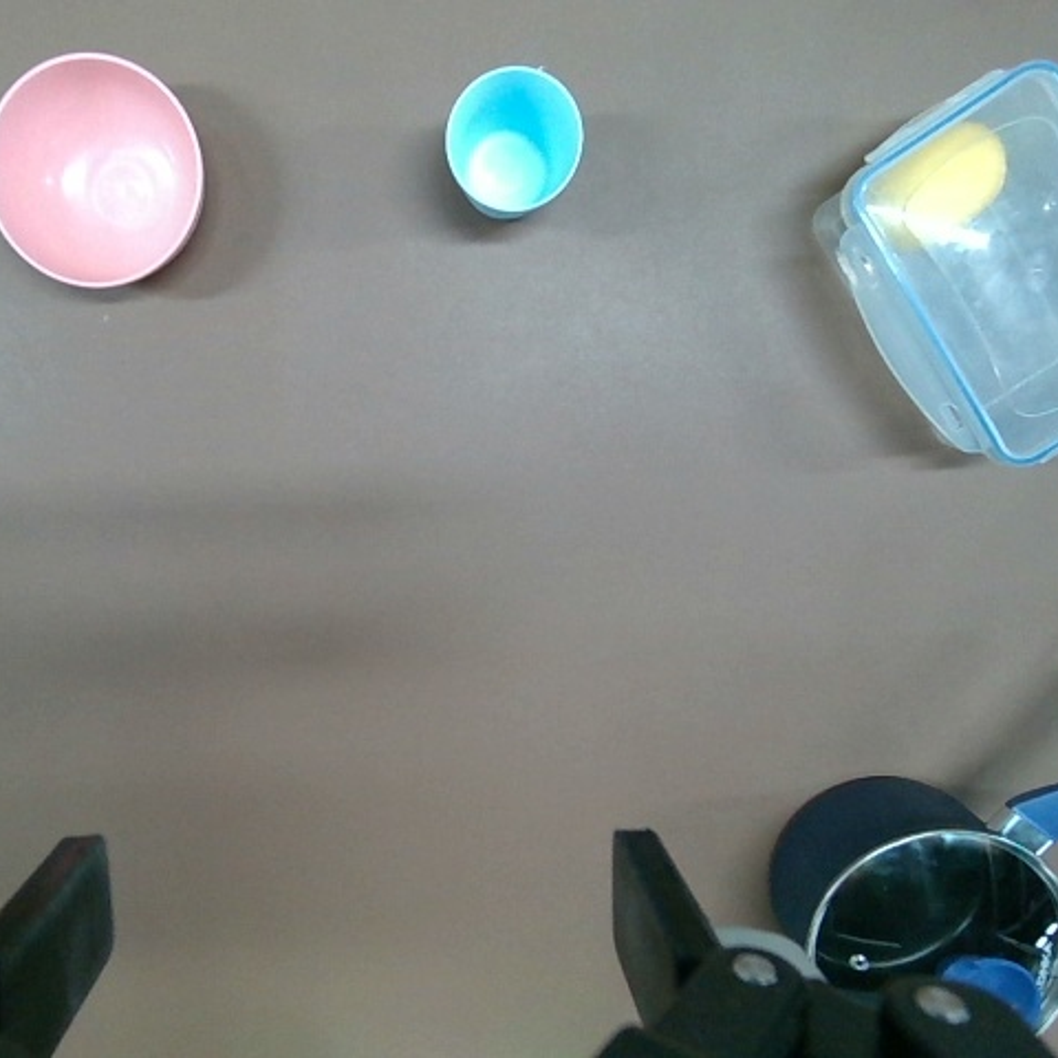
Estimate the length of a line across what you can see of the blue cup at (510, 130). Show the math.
Physical span ≈ 8.4 cm
Opposite edges: (482, 75), (546, 201)
Apparent span = √((546 − 482)² + (201 − 75)²) = 141 px
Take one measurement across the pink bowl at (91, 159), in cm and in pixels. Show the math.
Physical span ≈ 13.7 cm
Opposite edges: (92, 54), (92, 287)
Apparent span = 287 − 54 = 233 px
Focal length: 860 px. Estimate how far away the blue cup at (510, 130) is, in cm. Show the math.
Distance from the camera = focal length × physical span ÷ apparent span = 860 × 8.4 ÷ 141 = 51.2 cm
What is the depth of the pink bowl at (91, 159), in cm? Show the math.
Distance from the camera = focal length × physical span ÷ apparent span = 860 × 13.7 ÷ 233 = 50.6 cm
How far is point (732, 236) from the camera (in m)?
0.55
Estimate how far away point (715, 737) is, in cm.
60.5
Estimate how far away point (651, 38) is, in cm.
53.3
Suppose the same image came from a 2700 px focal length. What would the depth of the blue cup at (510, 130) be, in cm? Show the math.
Distance from the camera = focal length × physical span ÷ apparent span = 2700 × 8.4 ÷ 141 = 160.9 cm
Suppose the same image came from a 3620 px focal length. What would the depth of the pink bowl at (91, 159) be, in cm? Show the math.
Distance from the camera = focal length × physical span ÷ apparent span = 3620 × 13.7 ÷ 233 = 212.8 cm
